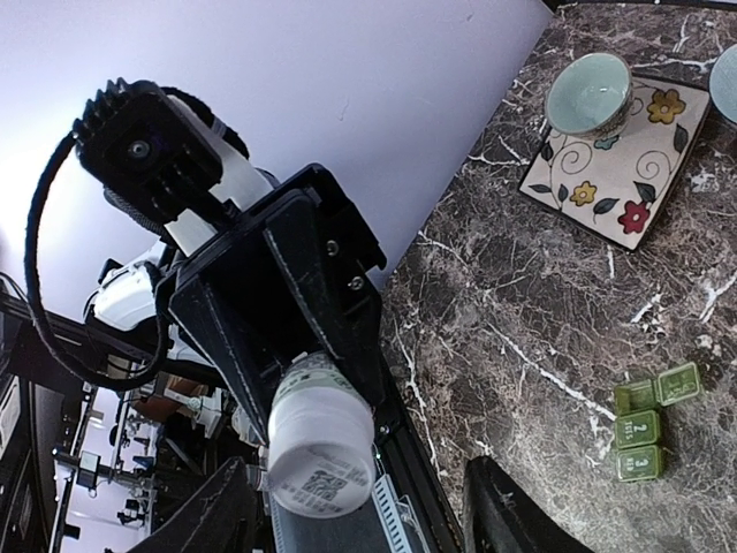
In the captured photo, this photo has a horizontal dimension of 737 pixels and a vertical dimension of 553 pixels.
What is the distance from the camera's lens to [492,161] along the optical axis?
582 millimetres

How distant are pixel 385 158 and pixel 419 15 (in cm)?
26.1

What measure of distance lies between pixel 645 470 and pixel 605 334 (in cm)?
14.4

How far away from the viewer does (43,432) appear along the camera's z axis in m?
3.110

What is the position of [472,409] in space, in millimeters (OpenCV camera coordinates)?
(141, 162, 453)

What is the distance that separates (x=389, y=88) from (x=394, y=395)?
499 mm

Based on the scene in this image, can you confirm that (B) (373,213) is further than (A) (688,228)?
Yes

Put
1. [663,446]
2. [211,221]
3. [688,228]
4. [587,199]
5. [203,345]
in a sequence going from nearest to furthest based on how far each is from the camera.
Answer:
[203,345], [211,221], [663,446], [688,228], [587,199]

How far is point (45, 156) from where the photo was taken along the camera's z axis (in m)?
0.501

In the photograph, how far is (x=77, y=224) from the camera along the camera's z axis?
57.6 cm

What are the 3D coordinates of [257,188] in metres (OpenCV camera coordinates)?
(-0.046, -0.040, 0.172)

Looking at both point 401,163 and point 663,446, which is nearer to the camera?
point 663,446

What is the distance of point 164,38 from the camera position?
47.8cm

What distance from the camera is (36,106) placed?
457 millimetres

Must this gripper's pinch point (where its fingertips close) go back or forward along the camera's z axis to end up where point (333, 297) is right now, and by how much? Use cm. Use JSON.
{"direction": "forward", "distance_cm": 3.6}

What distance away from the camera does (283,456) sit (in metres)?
0.081

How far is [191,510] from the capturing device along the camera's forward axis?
0.216 ft

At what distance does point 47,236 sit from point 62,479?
335.6 centimetres

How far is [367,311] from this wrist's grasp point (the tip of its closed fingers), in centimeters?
8.1

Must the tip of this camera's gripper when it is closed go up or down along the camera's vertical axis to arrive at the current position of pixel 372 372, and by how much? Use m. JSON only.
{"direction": "up", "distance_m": 0.022}

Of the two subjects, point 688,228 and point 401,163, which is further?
point 401,163

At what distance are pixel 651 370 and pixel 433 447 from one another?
296mm

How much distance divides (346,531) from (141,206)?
2.036 feet

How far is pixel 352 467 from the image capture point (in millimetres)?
82

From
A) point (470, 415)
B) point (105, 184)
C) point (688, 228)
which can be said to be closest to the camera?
point (105, 184)

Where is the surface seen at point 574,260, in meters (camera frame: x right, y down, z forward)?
(0.243, -0.019, 0.399)

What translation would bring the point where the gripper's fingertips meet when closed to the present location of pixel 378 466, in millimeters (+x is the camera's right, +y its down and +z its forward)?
(31, 237, 466)
